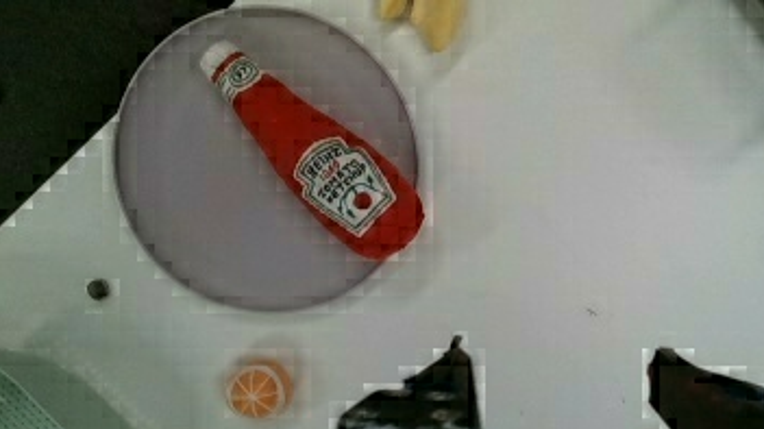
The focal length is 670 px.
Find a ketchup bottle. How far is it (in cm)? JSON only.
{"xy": [316, 181], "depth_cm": 50.8}
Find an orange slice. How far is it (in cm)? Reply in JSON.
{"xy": [257, 388], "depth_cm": 54.8}
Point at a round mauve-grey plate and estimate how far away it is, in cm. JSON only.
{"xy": [170, 218], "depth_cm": 57.6}
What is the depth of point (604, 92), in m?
0.579
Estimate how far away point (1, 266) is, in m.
0.568
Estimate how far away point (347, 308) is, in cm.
57.2
